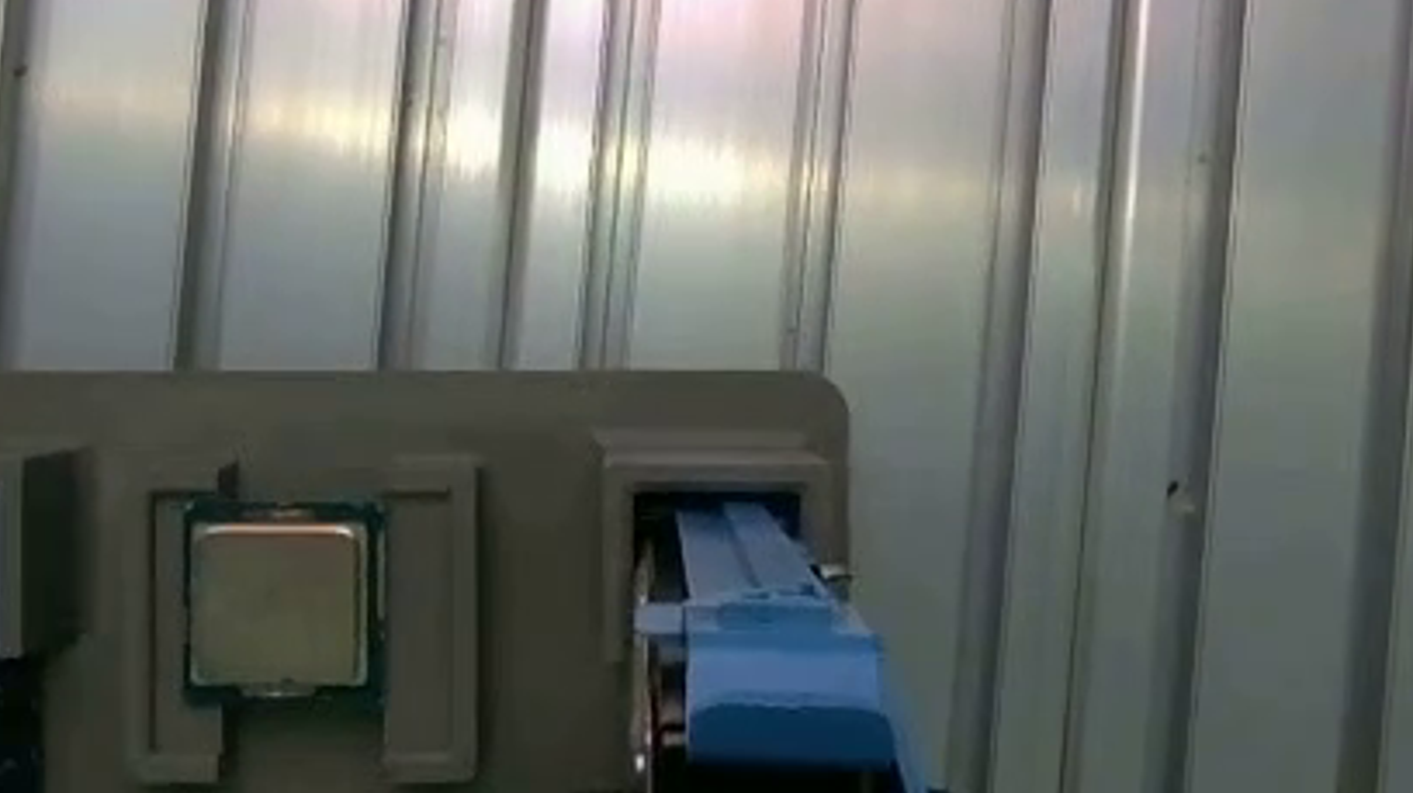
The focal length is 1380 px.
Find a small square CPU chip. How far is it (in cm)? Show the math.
Pixel: (278, 576)
Opposite edges: (283, 507), (283, 697)
Size in the image = 697 - 507 = 190 px
Physical size ≈ 3.5 cm
Depth = focal length × physical size / size in the image = 1380 × 3.5 / 190 = 25.4 cm
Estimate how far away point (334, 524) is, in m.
0.251
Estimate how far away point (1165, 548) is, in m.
0.276
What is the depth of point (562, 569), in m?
0.262
